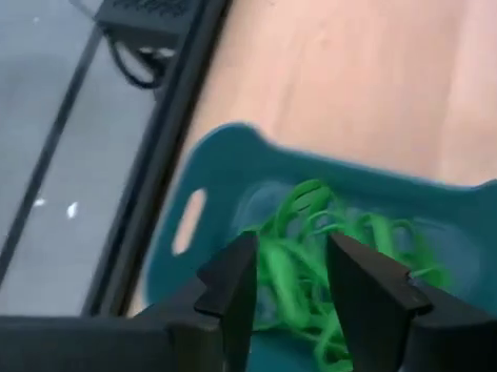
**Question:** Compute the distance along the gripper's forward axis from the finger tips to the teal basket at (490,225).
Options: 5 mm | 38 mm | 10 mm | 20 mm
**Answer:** 38 mm

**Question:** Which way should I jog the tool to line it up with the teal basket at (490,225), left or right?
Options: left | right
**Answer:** right

